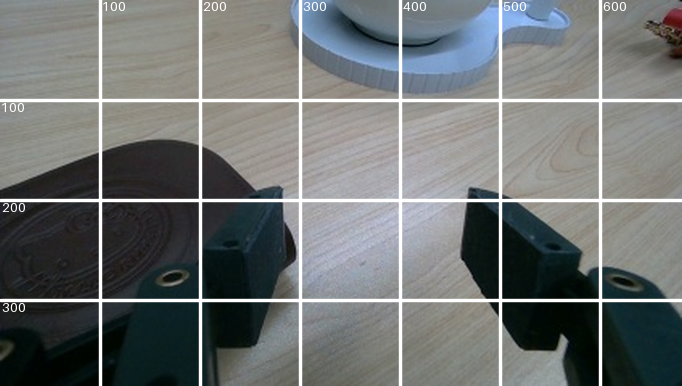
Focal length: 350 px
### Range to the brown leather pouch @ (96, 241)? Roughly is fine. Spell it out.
eleven centimetres

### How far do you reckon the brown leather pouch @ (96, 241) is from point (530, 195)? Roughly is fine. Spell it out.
twenty centimetres

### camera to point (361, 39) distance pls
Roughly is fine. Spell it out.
twenty-five centimetres

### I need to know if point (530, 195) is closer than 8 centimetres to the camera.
nope

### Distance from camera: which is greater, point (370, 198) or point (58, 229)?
point (370, 198)

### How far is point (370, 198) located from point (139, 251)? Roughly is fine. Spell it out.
ten centimetres

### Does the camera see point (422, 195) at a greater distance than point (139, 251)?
yep

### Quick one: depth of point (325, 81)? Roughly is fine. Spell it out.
twenty-four centimetres

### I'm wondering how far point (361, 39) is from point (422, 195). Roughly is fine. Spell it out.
fourteen centimetres

